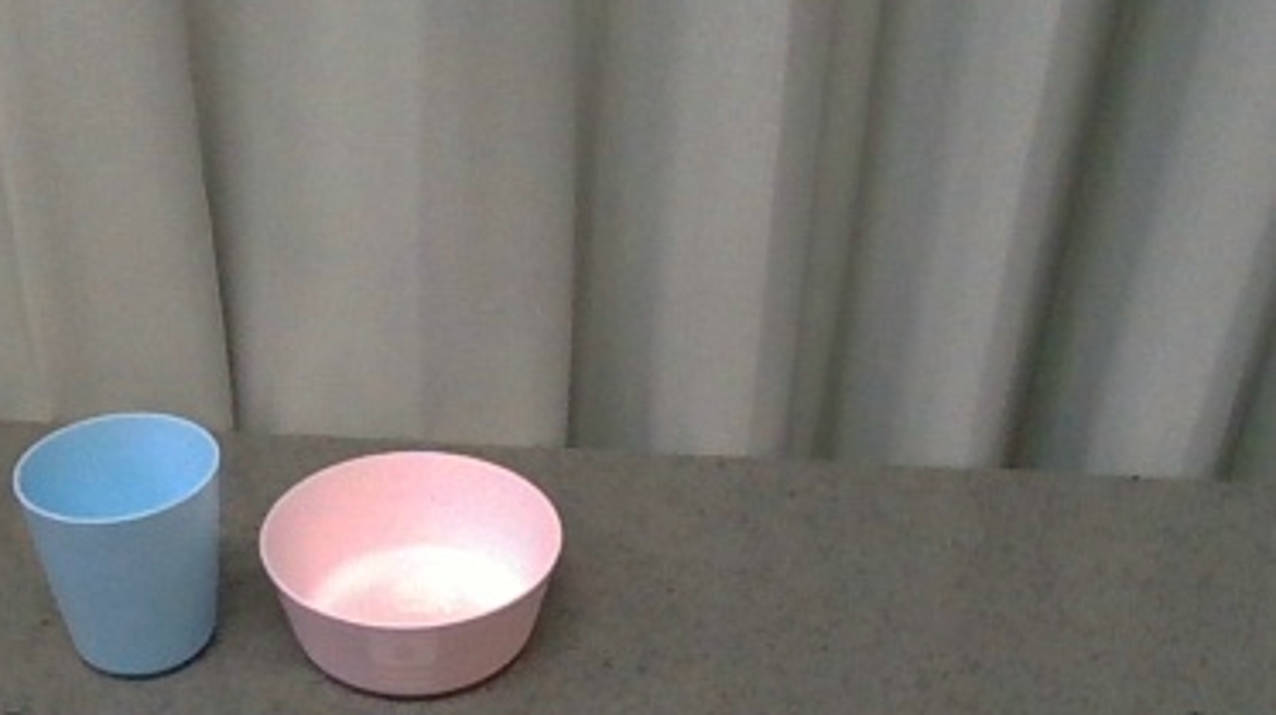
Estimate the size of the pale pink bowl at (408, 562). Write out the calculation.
True span ≈ 11.1 cm
Opposite edges: (268, 574), (549, 574)
Span in the image = 549 − 268 = 281 px
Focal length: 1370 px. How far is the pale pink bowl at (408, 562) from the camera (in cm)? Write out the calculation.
Depth = focal length × true span / span in the image = 1370 × 11.1 / 281 = 54.1 cm
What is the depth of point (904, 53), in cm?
60.8
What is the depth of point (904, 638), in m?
0.552
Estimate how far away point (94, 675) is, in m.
0.538
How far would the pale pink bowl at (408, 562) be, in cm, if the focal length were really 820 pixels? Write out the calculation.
Depth = focal length × true span / span in the image = 820 × 11.1 / 281 = 32.4 cm
